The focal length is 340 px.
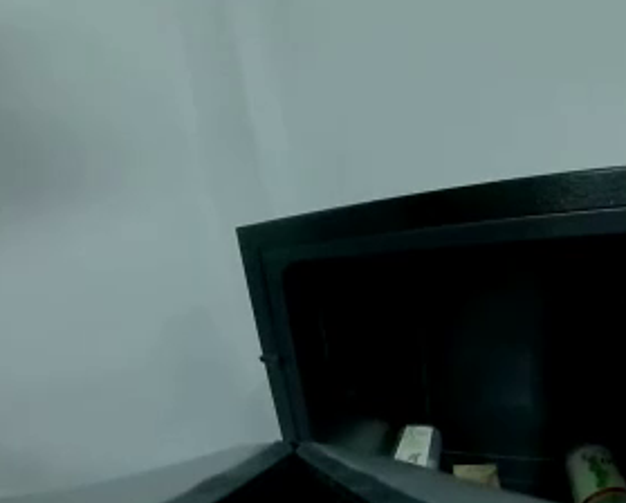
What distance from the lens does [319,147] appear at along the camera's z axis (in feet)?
1.966

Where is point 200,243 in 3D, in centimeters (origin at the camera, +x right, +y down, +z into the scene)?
(-22.3, -1.8, 65.7)

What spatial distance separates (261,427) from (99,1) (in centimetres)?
94.9

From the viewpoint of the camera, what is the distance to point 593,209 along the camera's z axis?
0.482ft

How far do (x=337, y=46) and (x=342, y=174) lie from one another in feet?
0.732

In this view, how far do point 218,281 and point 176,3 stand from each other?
0.636 meters

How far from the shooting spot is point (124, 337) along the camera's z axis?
49.8 centimetres

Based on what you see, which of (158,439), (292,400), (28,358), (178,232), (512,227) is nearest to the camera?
(512,227)

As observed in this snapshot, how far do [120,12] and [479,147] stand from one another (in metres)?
0.689

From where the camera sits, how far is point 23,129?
0.396 meters

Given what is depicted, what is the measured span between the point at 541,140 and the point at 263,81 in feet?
1.568

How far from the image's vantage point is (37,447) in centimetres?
34.7

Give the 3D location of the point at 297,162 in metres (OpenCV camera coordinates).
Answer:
(-0.029, -0.166, 0.627)

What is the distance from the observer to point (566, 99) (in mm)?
393

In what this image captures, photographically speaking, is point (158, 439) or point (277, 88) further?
point (277, 88)

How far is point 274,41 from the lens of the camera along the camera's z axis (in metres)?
0.600

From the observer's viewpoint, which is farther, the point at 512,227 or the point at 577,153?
the point at 577,153

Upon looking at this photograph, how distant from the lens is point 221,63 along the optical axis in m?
0.622

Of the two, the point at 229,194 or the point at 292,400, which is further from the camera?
the point at 229,194

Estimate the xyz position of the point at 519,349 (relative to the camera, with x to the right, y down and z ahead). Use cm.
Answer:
(30.3, 13.8, 44.1)

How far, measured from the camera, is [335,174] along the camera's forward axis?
595 millimetres

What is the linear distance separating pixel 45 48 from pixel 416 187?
0.643m

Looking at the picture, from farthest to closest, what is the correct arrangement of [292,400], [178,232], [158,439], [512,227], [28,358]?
[178,232], [158,439], [28,358], [292,400], [512,227]
